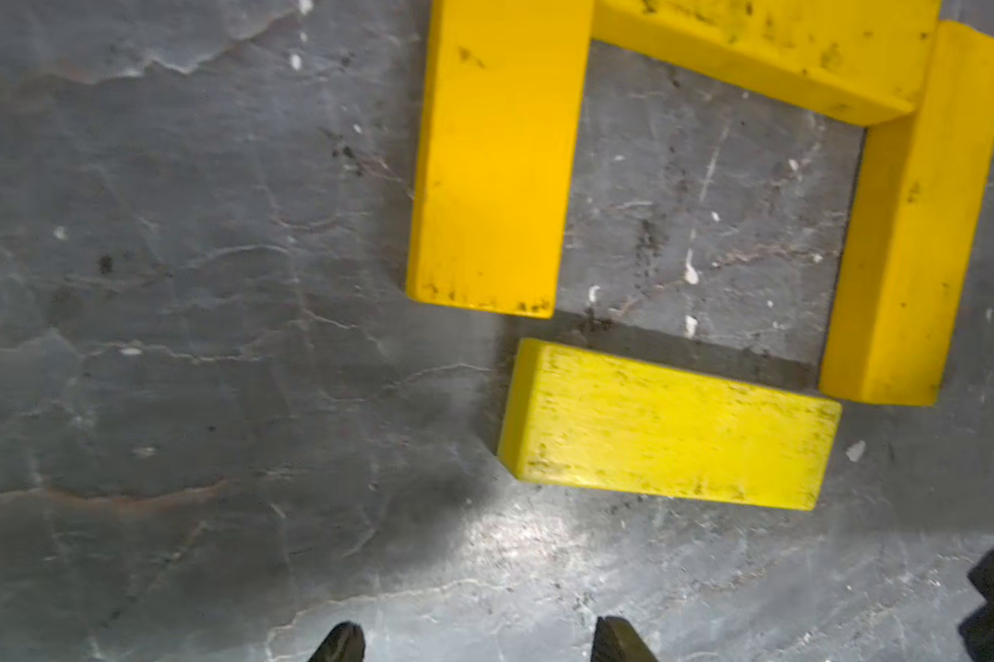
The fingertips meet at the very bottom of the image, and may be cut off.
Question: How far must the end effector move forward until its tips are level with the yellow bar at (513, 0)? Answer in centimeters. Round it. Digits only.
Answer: 5

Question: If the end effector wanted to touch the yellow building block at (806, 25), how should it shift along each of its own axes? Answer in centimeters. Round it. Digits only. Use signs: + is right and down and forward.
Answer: 7, -10, 7

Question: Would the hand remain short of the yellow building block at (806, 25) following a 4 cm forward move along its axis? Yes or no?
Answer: Yes.

